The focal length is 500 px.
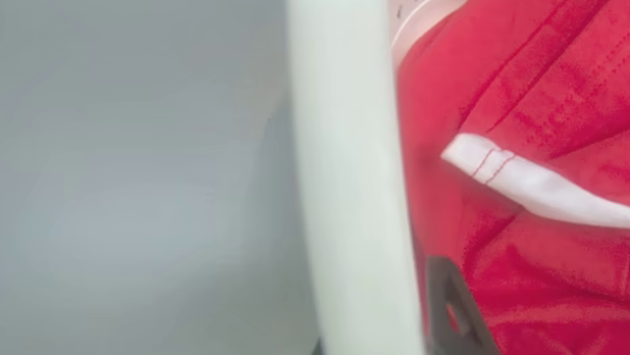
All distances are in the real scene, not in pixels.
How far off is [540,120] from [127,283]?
0.555ft

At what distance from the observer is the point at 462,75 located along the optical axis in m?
0.18

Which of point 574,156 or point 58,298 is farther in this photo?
point 58,298

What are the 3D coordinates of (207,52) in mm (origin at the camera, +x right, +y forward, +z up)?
(-41, 217, 49)

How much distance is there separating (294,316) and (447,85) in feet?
0.36

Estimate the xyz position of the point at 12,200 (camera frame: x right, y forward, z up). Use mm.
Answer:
(-114, 213, -10)

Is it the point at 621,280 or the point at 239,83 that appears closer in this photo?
the point at 621,280

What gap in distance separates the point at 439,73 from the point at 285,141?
0.223 ft

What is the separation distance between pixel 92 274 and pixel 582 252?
0.609ft

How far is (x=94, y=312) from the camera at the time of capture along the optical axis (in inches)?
8.23

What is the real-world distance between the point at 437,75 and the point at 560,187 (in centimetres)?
6.3

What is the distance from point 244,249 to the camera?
0.21 m

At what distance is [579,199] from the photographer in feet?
0.48

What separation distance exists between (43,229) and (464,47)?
0.574 feet

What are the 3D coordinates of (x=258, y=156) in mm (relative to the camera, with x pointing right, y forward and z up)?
(-22, 213, 8)

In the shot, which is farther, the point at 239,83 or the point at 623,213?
the point at 239,83

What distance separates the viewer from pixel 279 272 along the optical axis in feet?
0.69

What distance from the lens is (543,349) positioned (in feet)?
0.53

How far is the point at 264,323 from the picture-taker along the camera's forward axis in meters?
0.21

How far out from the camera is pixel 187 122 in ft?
0.70

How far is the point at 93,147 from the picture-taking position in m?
0.21
